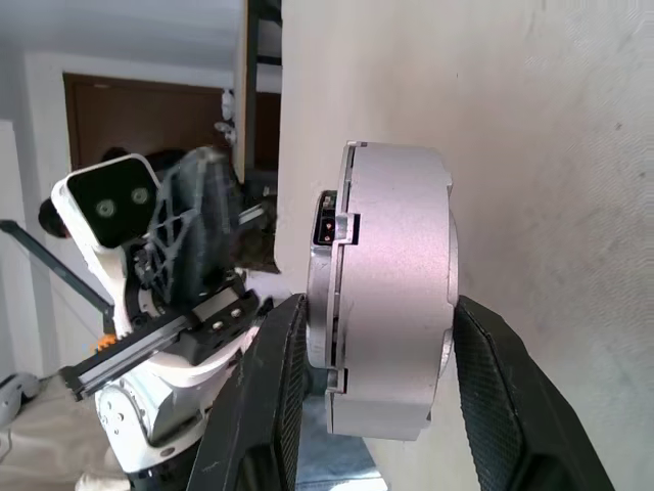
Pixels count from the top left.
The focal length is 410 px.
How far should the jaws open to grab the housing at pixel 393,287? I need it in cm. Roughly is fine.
3 cm
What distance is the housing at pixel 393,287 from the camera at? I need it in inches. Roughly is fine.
3 in
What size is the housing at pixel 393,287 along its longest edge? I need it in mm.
76 mm
